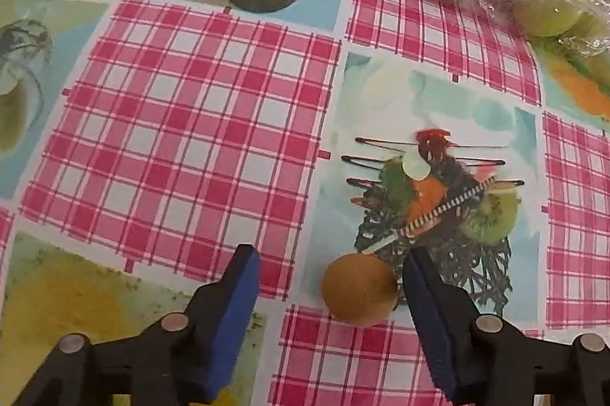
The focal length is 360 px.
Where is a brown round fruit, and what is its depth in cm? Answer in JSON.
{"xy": [359, 287], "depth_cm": 11.3}
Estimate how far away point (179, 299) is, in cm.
11.8
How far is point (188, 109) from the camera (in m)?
0.146
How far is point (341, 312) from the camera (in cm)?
11.4
